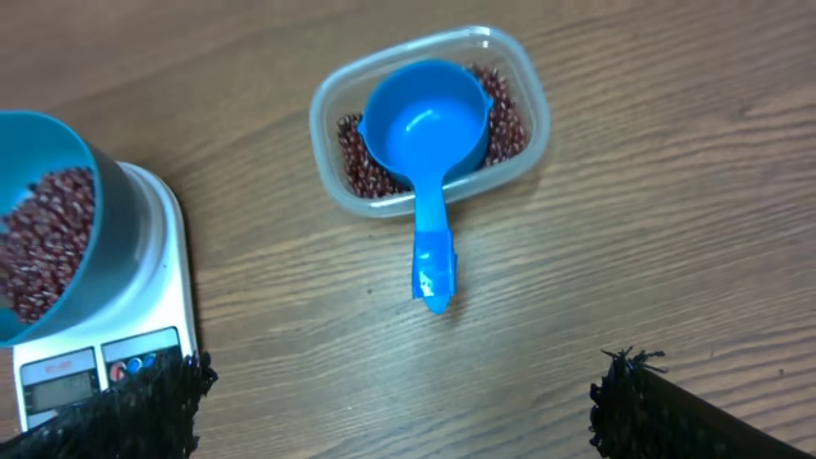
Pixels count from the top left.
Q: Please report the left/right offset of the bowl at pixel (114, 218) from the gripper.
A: 199 mm left
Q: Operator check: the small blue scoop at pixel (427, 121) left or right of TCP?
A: right
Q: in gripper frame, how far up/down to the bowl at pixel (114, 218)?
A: 39 mm down
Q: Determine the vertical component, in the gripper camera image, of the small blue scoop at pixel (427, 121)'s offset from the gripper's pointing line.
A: 12 mm up
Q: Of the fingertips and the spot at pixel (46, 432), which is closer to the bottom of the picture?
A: the spot at pixel (46, 432)
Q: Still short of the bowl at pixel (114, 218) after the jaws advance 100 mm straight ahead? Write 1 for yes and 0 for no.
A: 1
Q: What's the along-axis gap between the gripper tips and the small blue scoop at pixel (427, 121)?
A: about 260 mm
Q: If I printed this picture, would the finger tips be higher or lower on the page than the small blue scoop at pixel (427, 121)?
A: lower
